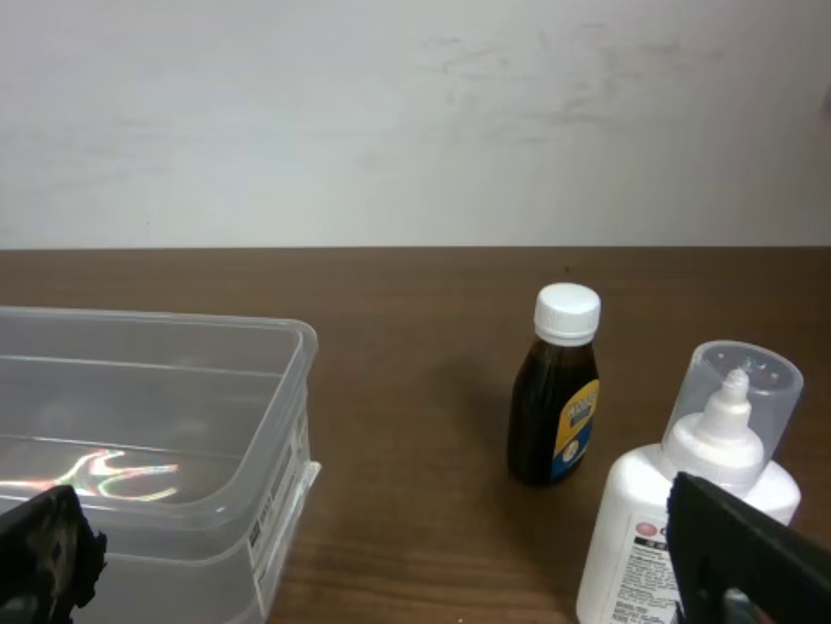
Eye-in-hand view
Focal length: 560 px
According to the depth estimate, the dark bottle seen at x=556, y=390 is 11.3 in from the camera.
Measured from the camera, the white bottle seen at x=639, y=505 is 7.6 in away.
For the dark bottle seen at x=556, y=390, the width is 1.7 in.
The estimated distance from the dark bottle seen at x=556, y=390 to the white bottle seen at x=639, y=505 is 3.8 in.
